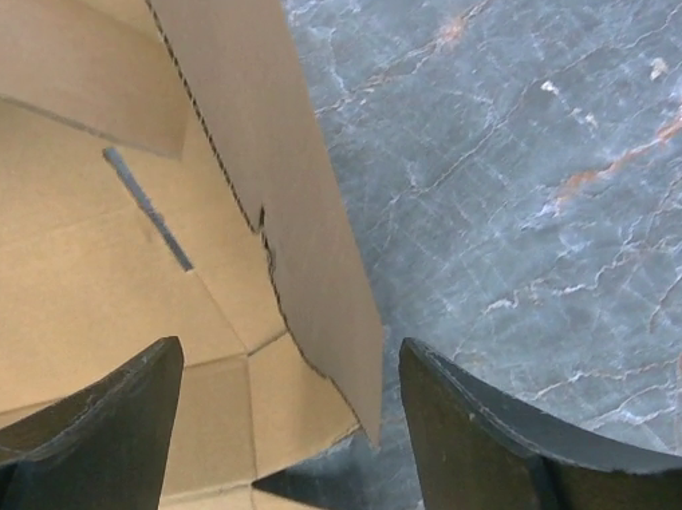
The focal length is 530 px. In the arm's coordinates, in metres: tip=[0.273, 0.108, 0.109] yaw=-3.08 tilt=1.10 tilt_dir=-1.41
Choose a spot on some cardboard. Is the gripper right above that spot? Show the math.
Cardboard: pixel (28, 267)
Where the gripper would land: (336, 369)
Error right in the picture ≈ -0.110 m
Error up in the picture ≈ 0.038 m
Picture right, in the arm's axes = (cos(yaw), sin(yaw)) = (cos(-3.08), sin(-3.08)) = (-0.998, -0.062)
Picture up, in the arm's axes = (-sin(yaw), cos(yaw)) = (0.062, -0.998)
Move = error right × picture right + error up × picture up = -0.110 × (-0.998, -0.062) + 0.038 × (0.062, -0.998) = (0.112, -0.031) m
New position = tip + move = (0.273, 0.108) + (0.112, -0.031) = (0.385, 0.077) m
Length of the move = √(0.112² + (-0.031)²) = 0.116 m
Lined up (within 0.02 m)? 0.116 ≥ 0.02, so no
